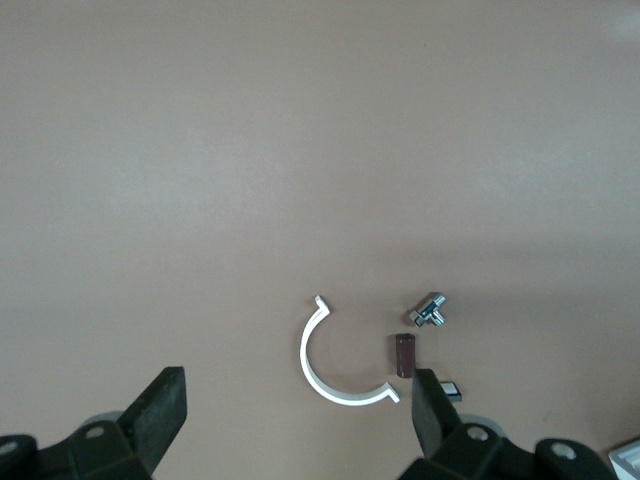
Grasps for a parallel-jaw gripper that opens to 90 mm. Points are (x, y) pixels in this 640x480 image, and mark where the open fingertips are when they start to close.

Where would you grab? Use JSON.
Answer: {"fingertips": [[418, 297], [443, 326]]}

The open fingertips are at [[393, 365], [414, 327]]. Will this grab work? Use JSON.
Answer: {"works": false, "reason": "finger_hits_object"}

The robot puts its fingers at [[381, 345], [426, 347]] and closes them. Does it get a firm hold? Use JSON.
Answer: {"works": true}

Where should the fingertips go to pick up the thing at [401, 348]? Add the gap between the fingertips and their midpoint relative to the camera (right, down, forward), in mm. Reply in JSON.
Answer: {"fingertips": [[389, 353], [418, 354]], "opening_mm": 46, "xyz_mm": [124, 168, 594]}

